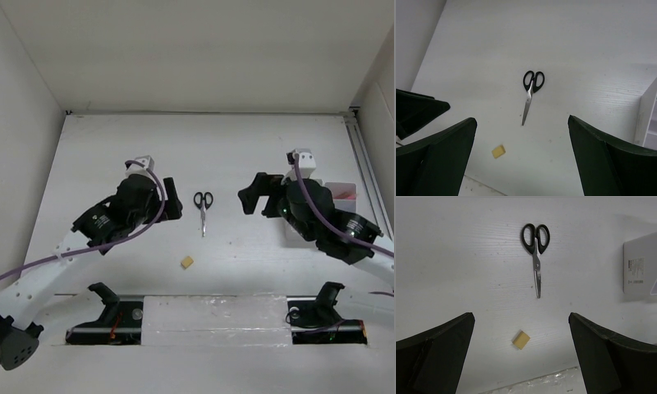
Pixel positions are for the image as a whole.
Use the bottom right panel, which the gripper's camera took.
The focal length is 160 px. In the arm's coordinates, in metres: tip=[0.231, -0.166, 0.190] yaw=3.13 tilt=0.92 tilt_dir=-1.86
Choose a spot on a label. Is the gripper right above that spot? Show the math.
Label: at (640, 268)
Going straight down, the gripper lands at: (494, 305)
Offset right in the picture ~ 0.350 m
Offset up in the picture ~ 0.084 m
Picture right, in the arm's axes = (cos(yaw), sin(yaw)) = (cos(3.13), sin(3.13)) = (-1.000, 0.012)
Picture up, in the arm's axes = (-sin(yaw), cos(yaw)) = (-0.012, -1.000)
Move = offset right * picture right + offset up * picture up = 0.350 * (-1.000, 0.012) + 0.084 * (-0.012, -1.000) = (-0.351, -0.080) m
Target = tip + move = (0.231, -0.166) + (-0.351, -0.080) = (-0.120, -0.246) m
Length of the move = sqrt((-0.351)**2 + (-0.080)**2) = 0.360 m
Lined up (within 0.02 m)? 0.360 >= 0.02, so no
